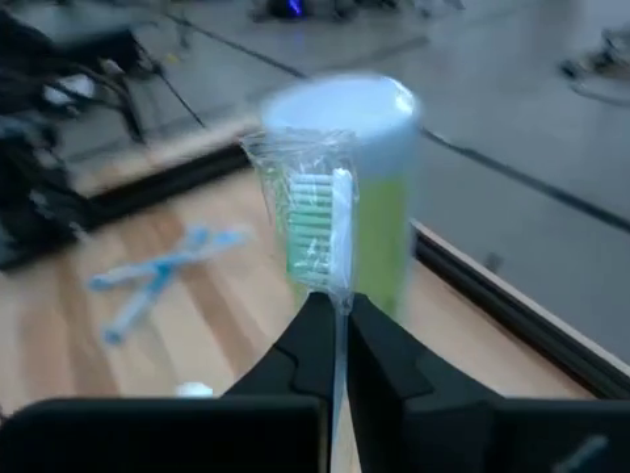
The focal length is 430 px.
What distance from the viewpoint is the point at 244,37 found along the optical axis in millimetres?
4365

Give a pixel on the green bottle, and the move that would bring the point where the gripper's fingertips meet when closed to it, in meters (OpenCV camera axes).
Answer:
(369,185), offset (0.028, -0.051, 0.160)

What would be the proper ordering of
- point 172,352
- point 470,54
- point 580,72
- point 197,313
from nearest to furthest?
point 172,352 < point 197,313 < point 580,72 < point 470,54

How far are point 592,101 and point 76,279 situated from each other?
120.56 inches

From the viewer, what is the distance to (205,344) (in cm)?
40.7

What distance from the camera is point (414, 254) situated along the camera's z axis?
0.476 metres

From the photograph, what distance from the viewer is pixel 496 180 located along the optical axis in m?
2.127

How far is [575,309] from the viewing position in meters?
1.501

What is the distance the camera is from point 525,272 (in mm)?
1653

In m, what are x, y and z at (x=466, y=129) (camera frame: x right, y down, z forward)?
(0.885, -0.627, 2.534)

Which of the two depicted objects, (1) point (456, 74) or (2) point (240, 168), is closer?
(2) point (240, 168)

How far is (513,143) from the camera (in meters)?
2.372

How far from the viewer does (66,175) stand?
1.864 feet

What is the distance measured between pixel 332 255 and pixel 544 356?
1.119ft

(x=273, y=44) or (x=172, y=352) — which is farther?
(x=273, y=44)

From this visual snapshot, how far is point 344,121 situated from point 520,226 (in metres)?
1.805

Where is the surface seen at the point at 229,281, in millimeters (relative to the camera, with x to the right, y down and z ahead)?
(-96, 51, 471)

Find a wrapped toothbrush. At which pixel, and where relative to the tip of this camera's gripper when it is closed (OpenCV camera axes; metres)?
(323,229), offset (-0.004, -0.021, -0.005)

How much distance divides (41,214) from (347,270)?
0.549 m
